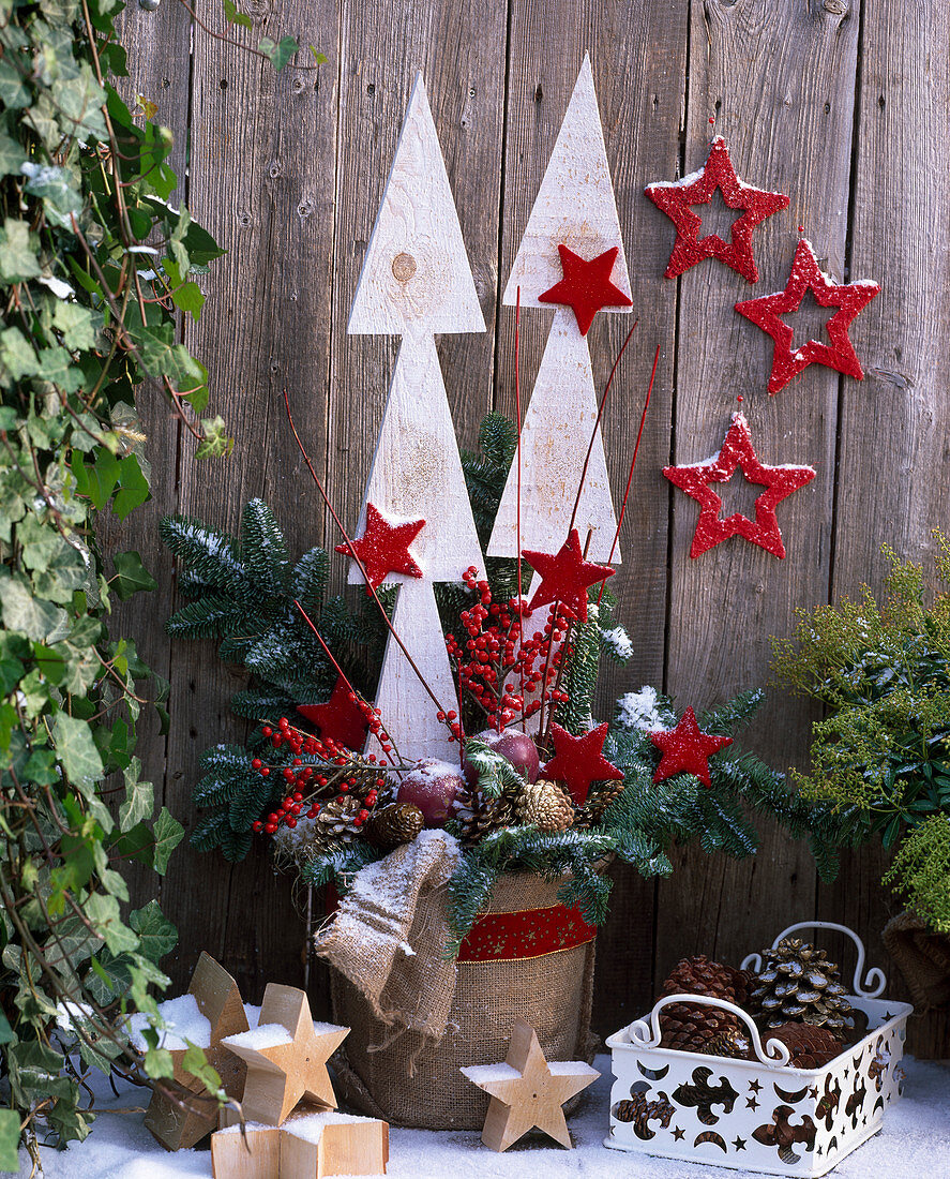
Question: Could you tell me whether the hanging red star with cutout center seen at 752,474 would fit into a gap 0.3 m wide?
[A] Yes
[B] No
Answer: [A] Yes

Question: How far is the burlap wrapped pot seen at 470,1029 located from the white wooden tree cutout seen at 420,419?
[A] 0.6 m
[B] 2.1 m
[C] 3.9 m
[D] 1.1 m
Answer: [A] 0.6 m

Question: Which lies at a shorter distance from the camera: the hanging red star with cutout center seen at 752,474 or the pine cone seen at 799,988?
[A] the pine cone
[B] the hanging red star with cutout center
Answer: [A] the pine cone

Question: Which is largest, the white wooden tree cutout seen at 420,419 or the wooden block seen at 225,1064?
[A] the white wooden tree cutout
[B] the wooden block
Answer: [A] the white wooden tree cutout

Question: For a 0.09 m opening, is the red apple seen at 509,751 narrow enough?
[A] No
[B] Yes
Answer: [B] Yes

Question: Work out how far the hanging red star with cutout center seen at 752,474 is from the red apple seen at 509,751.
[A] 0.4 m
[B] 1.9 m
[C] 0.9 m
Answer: [A] 0.4 m

